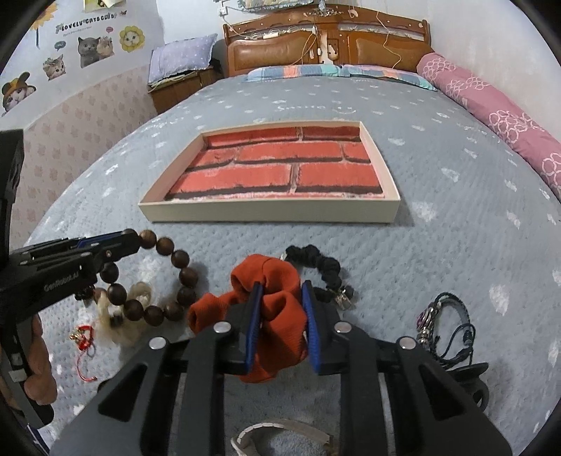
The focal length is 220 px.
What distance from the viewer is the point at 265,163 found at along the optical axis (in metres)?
0.333

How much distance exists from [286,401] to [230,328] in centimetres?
10.1

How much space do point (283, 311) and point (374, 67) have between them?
1662 mm

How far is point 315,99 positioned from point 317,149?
0.421 meters

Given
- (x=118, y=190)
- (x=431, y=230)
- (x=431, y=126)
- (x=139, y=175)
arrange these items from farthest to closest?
(x=431, y=126)
(x=139, y=175)
(x=118, y=190)
(x=431, y=230)

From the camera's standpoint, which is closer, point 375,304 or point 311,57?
point 375,304

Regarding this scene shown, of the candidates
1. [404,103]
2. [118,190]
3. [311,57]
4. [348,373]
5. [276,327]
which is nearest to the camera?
[348,373]

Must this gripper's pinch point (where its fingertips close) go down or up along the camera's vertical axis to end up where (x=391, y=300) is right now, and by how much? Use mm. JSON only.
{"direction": "down", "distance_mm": 25}

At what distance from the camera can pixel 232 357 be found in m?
0.063

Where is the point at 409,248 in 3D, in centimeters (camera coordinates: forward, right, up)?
(19.7, 13.4, -1.9)

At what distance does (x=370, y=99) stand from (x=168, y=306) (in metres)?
0.823

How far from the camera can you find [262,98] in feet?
2.358

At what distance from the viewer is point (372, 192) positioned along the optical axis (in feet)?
0.849

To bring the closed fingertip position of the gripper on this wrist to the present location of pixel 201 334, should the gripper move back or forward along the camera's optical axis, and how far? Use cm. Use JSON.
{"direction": "back", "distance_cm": 6.0}

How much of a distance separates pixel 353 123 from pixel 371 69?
1.213 m

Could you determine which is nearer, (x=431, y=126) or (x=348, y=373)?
(x=348, y=373)

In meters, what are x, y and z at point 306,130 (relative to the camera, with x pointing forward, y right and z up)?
(0.384, 0.048, 0.192)

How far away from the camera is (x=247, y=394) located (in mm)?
125

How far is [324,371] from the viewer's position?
0.062 metres

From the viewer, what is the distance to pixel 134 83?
48.71 inches

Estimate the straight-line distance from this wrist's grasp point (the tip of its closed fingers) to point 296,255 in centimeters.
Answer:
6.9

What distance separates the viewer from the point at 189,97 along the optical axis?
1.094 metres

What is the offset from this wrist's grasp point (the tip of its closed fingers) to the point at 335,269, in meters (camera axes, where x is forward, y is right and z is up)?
(0.052, 0.046, 0.003)

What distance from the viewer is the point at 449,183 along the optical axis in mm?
259

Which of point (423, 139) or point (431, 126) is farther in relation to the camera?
point (431, 126)

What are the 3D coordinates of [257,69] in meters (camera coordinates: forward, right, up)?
(1.171, -0.161, 1.091)

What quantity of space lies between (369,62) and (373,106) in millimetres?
1170
